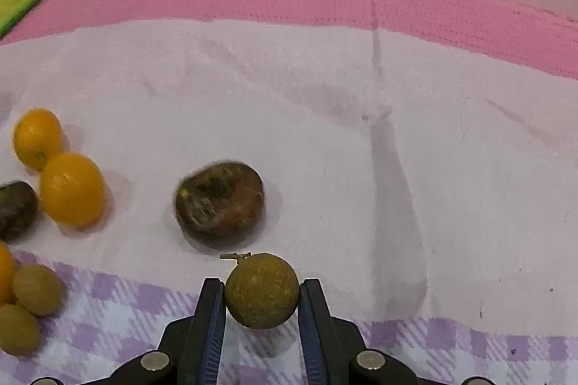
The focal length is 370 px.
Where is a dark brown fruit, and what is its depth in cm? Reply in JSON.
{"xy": [220, 201], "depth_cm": 15.9}
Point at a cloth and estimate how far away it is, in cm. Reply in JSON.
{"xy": [510, 220], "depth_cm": 16.6}
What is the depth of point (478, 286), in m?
0.148
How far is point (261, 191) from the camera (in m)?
0.168
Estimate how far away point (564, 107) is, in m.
0.221
